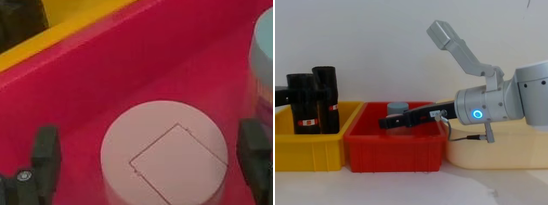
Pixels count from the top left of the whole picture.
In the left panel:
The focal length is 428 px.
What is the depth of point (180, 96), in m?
0.28
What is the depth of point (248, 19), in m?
0.32
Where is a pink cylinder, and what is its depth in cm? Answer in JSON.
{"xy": [163, 160], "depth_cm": 16.0}
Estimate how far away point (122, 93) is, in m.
0.27
